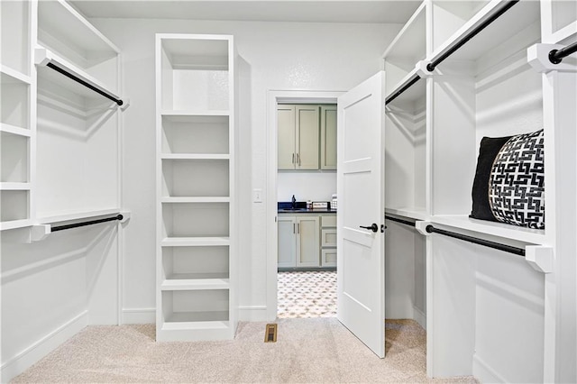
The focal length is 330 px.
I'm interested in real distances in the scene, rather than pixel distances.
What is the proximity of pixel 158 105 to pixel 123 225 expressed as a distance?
3.56 ft

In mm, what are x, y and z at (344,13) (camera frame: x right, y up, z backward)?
(471, 1495, -2715)

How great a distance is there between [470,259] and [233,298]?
1.67 m

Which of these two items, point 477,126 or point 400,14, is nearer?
point 477,126

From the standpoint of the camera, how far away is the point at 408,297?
9.64 ft

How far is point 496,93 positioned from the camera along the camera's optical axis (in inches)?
70.1

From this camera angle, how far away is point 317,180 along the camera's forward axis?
5.13 m

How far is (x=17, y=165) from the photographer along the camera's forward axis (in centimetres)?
176

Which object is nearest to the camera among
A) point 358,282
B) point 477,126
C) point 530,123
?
point 530,123

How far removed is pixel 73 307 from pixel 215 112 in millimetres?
1902

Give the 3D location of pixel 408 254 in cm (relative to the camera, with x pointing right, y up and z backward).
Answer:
(109, -57, -294)

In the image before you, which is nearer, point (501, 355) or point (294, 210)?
point (501, 355)

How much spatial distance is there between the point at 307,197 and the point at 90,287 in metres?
3.17

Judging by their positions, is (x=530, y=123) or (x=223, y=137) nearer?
(x=530, y=123)

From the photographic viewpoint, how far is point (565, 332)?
3.46ft

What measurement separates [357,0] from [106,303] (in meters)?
3.21

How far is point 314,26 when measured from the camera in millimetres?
2867

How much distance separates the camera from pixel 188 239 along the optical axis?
8.44 ft

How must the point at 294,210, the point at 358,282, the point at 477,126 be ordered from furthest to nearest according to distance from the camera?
1. the point at 294,210
2. the point at 358,282
3. the point at 477,126

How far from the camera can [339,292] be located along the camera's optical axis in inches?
112

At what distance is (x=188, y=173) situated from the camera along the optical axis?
2.80 metres

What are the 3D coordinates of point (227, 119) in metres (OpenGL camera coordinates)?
(-0.49, 0.59, -2.64)

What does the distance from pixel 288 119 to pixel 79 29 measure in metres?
2.83
